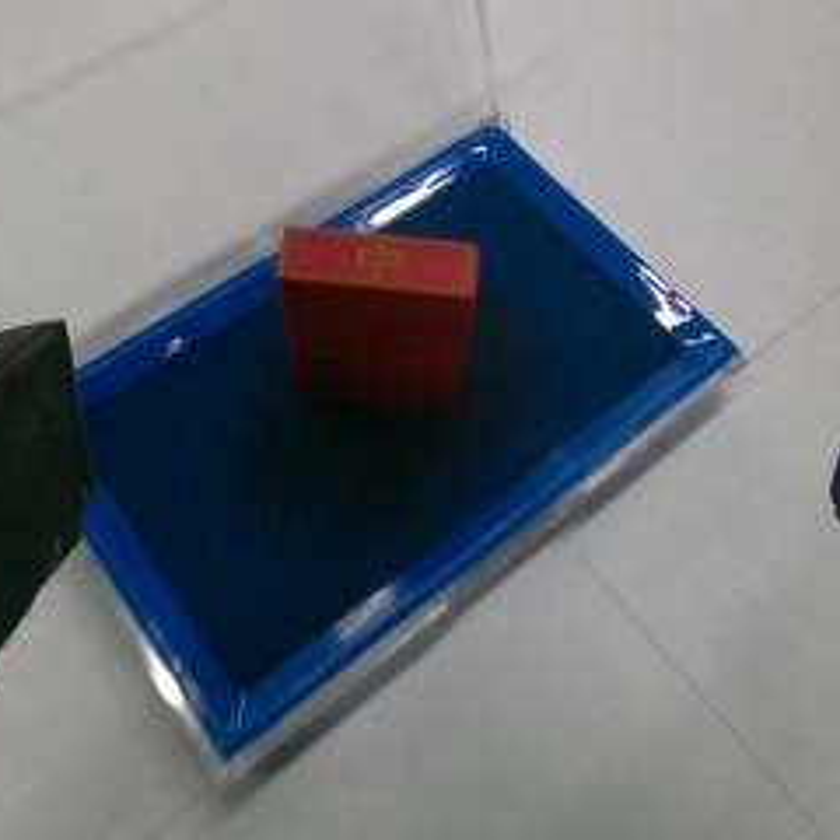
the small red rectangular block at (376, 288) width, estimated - 3.1 centimeters
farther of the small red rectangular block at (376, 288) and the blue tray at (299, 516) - the blue tray
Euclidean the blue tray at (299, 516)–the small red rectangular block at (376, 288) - 5.0 centimeters
